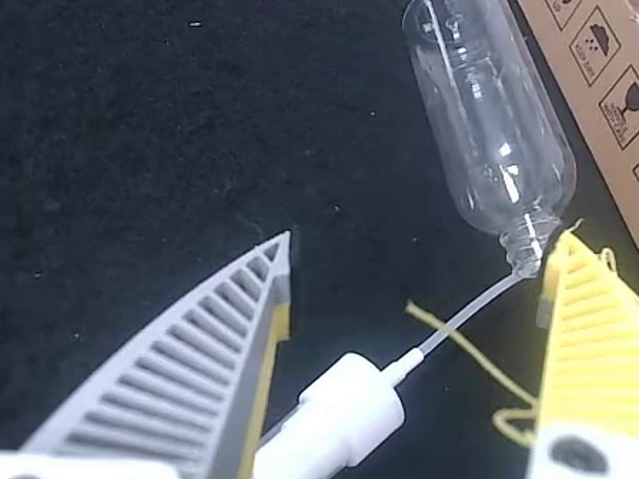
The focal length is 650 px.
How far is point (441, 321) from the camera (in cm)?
19.6
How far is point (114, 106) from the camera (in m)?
0.210
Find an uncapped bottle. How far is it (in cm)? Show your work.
Position in the image: (488, 129)
Edges: (437, 147), (551, 103)
Apparent size = √((551 - 437)² + (147 - 103)²) = 122 px
Real size ≈ 4.2 cm
Distance from the camera = focal length × real size / apparent size = 650 × 4.2 / 122 = 22.4 cm
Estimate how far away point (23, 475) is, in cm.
6.8
